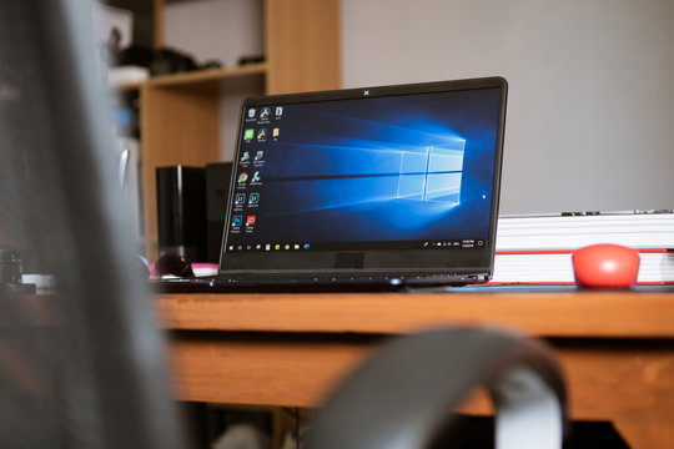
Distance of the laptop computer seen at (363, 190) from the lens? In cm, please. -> 139.8 cm
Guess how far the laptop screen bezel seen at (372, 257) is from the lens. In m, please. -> 1.364 m
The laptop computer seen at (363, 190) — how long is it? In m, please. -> 0.452 m
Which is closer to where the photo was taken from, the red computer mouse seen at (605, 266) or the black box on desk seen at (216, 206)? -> the red computer mouse
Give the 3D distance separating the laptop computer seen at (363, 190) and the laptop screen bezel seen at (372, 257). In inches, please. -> 3.5 in
